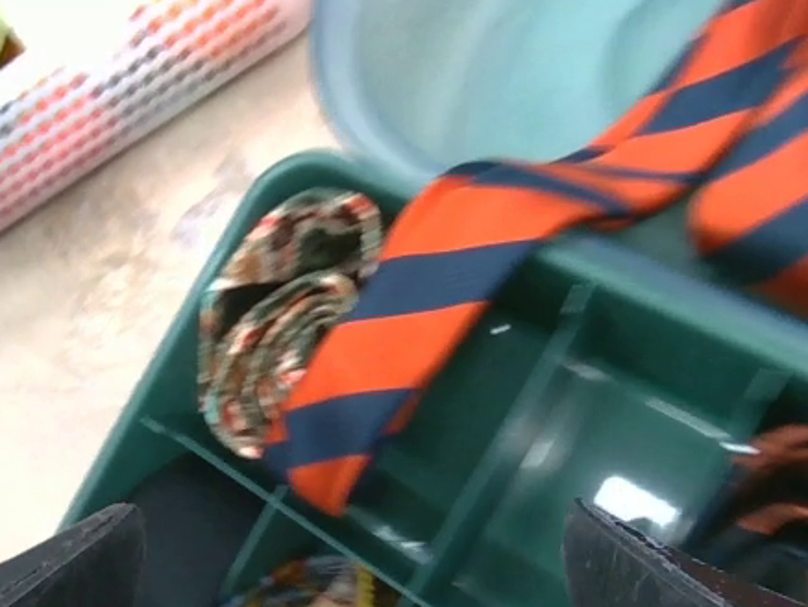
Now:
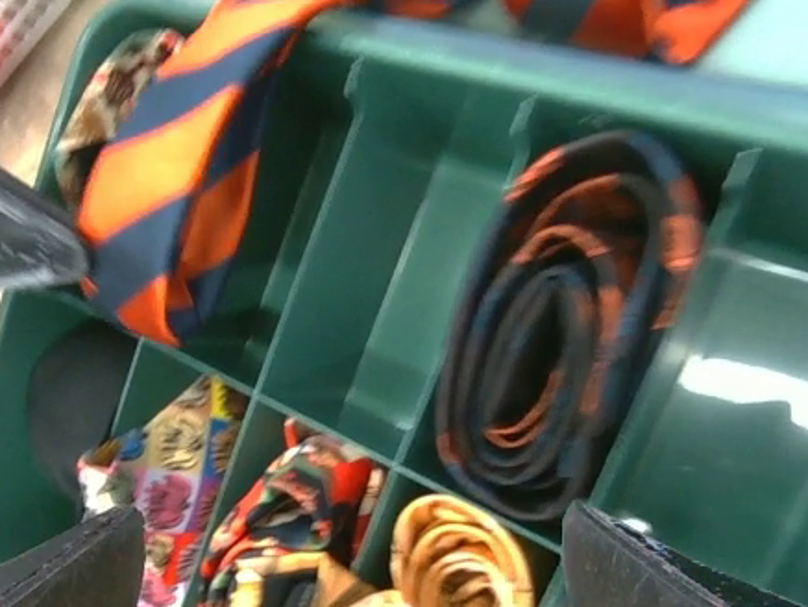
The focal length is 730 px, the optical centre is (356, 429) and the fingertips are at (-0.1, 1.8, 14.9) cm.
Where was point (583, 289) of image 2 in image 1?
out of view
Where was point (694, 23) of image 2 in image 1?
out of view
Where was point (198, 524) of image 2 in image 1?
out of view
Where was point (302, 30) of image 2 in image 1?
[540, 243]
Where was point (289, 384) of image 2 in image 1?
[448, 588]
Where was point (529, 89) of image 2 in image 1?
[781, 364]
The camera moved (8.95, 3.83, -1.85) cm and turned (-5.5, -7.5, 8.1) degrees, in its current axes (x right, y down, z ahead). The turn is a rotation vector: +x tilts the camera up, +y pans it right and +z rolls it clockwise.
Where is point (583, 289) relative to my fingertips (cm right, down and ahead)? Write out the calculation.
Match in image 1: out of view, so can't triangulate
Depth ≈ 19.3 cm
Right of the camera = (x − centre x) × depth ÷ focal length = (583 − 356) × 19.3 ÷ 730 = 6.0 cm
Down from the camera = (y − centre y) × depth ÷ focal length = (289 − 429) × 19.3 ÷ 730 = -3.7 cm
From the fingertips = (right, down, depth) − fingertips = (6.0, -3.7, 19.3) − (-0.1, 1.8, 14.9) = (6.1, -5.5, 4.4) cm
Between the fingers? no
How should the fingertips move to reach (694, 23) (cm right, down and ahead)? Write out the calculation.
Match in image 1: out of view, so can't triangulate
Depth ≈ 23.8 cm
Right of the camera ≈ 11.2 cm
Down from the camera ≈ -13.5 cm
From the fingertips = (right, down, depth) − fingertips = (11.2, -13.5, 23.8) − (-0.1, 1.8, 14.9) = (11.3, -15.3, 8.9) cm
Between the fingers? no
